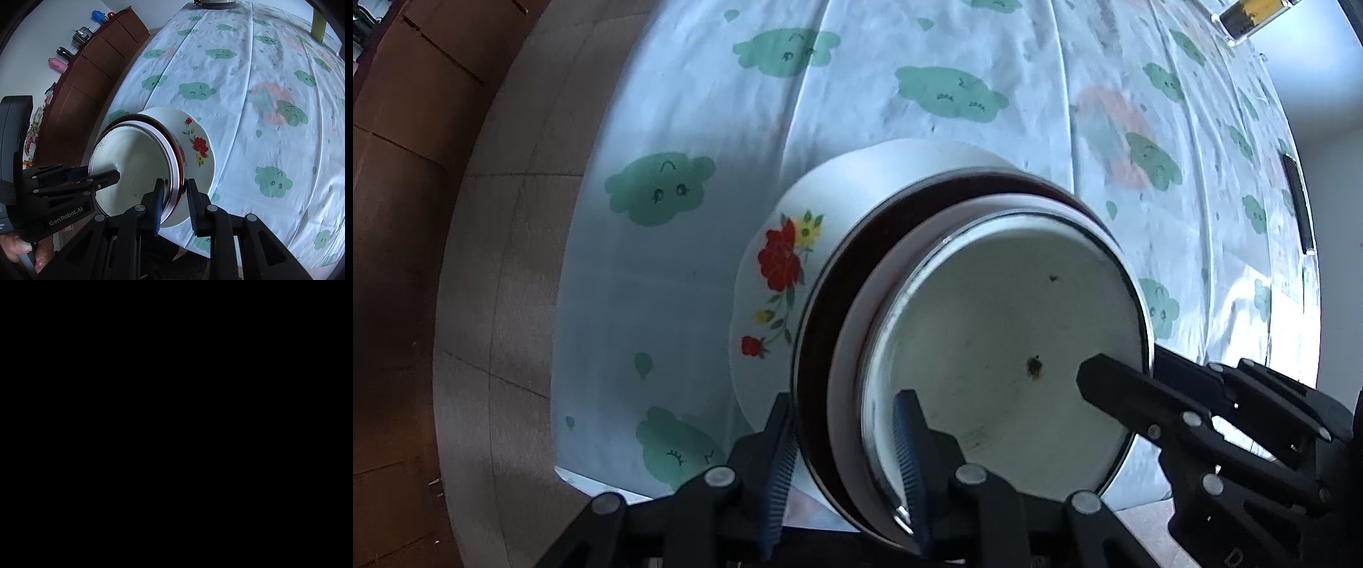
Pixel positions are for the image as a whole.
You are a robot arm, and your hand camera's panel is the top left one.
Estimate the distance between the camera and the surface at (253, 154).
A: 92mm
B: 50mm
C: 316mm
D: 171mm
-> D
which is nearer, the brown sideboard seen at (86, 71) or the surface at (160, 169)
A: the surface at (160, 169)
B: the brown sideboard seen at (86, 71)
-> A
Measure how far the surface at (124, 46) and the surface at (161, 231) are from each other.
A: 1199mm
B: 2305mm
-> B
